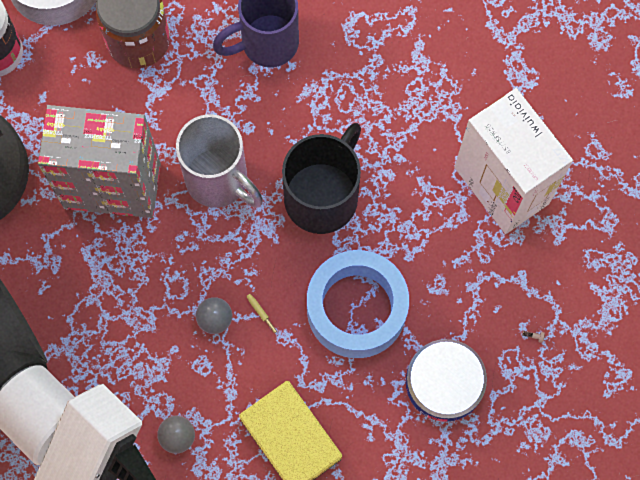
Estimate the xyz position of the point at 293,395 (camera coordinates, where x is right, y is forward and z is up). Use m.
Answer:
(-0.028, 1.575, -0.165)

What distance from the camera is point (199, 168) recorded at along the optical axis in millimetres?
1663

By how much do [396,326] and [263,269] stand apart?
0.552ft

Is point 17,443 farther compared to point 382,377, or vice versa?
point 382,377

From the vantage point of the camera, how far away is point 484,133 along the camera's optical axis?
1.509 m

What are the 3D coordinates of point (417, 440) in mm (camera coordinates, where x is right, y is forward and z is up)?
(105, 1590, -215)

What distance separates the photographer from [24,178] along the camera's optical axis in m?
1.642

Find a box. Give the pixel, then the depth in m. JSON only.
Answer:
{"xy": [511, 160], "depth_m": 1.502}

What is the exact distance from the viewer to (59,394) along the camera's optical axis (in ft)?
4.739

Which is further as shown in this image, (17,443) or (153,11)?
(153,11)

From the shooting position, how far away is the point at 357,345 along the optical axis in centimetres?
156.7

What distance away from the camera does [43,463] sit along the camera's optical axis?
144.2 cm

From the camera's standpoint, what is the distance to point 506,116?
4.967 ft

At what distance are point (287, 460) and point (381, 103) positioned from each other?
1.384ft

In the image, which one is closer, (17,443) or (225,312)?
(17,443)

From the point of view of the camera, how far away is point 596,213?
1656 millimetres

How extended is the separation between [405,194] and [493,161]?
0.533 ft

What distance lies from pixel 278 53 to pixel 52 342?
16.01 inches
